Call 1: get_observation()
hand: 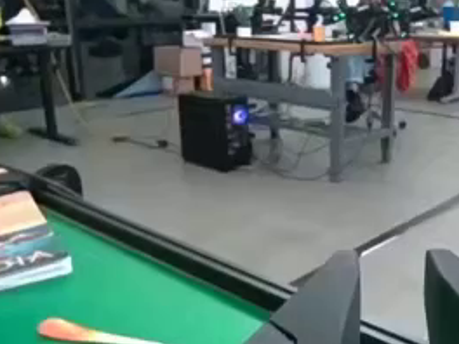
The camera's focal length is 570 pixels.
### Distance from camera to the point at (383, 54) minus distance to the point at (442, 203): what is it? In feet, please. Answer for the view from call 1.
2.0

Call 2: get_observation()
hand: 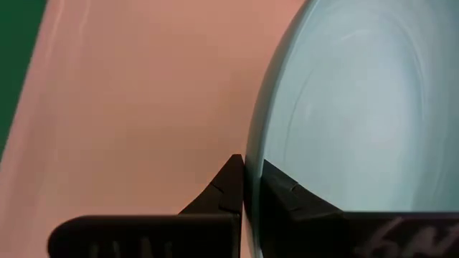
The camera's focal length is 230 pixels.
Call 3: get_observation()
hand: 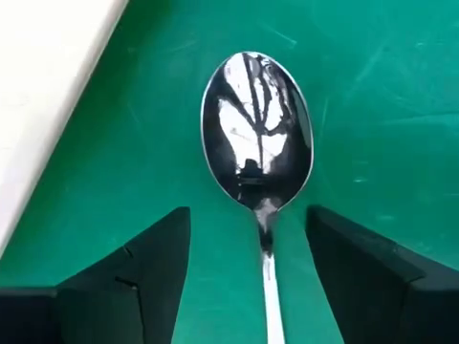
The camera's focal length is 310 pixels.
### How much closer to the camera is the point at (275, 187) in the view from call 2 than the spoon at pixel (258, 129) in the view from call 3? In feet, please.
0.1

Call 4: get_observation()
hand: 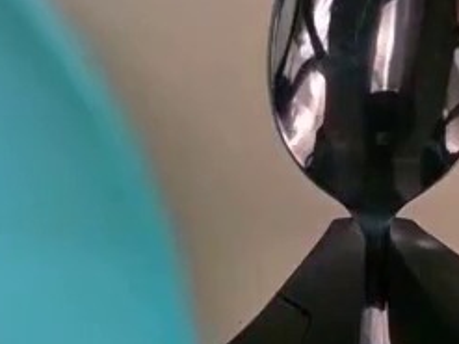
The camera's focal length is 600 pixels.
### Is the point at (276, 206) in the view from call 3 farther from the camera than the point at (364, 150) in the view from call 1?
No

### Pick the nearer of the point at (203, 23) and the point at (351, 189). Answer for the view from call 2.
point at (351, 189)

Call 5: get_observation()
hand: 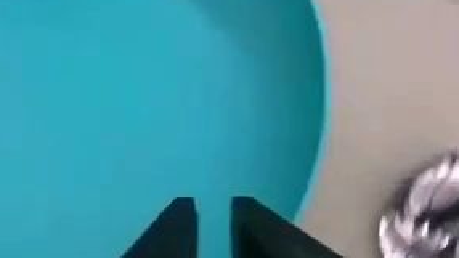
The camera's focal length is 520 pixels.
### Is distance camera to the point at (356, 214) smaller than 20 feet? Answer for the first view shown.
Yes

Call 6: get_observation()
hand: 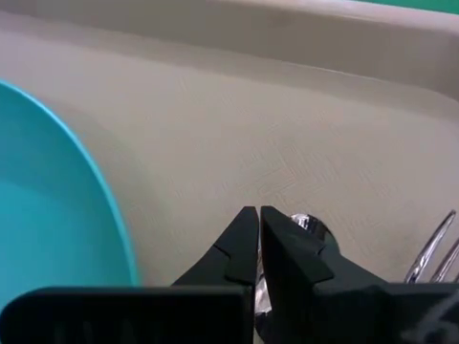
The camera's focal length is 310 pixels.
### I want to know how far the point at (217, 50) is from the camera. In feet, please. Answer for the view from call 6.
0.5

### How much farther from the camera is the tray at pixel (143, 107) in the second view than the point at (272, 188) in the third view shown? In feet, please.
0.3

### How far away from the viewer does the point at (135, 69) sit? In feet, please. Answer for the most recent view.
0.5

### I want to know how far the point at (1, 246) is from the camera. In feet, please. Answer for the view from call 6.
0.5

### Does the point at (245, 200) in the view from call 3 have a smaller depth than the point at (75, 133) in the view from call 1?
Yes

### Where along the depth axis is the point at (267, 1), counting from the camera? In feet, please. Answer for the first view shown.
12.6

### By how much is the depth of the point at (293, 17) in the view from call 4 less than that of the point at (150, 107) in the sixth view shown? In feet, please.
0.2

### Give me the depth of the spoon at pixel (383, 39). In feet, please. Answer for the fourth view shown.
0.3

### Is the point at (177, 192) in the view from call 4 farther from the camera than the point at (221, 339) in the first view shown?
No

